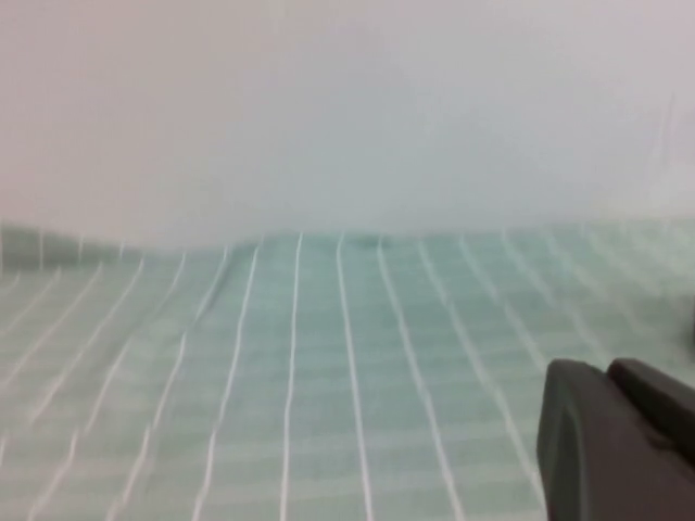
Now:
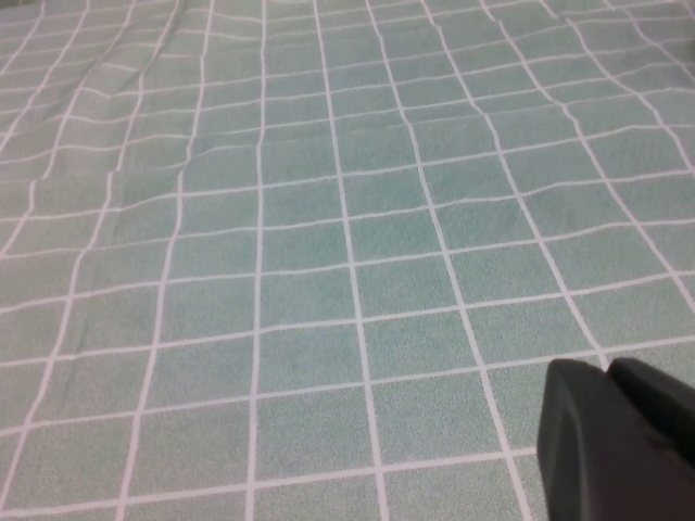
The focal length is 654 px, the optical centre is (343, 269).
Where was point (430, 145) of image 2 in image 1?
[446, 419]
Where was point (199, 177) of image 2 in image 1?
[229, 439]
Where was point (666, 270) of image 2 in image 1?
out of view
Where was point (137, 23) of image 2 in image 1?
[183, 288]
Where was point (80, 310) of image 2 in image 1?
out of view
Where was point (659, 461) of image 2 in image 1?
on the gripper
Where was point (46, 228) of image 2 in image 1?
[80, 485]
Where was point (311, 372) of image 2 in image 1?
out of view
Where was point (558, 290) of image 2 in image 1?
out of view
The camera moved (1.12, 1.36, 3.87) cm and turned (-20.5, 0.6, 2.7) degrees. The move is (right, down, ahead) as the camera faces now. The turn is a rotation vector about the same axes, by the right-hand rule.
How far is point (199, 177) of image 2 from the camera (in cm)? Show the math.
Same point in image 1: (229, 439)
Lens distortion: small
Corrected for the turn = (229, 439) rotated by (20.5, -0.6, -2.7) degrees = (228, 206)
Parallax in x = 228 − 199 = 29 px
Pixels from centre = 228 − 343 = -115 px
Depth = (focal length × move right − pixels from centre × move ahead) / parallax = (654 × 1.12 − (-115) × 3.87) / 29 = (732.48 − (-445.05)) / 29 = 1177.53 / 29 = 40.6 cm
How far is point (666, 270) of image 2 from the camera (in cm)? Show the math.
Same point in image 1: out of view, so can't triangulate
Estimated depth ≈ 30.1 cm
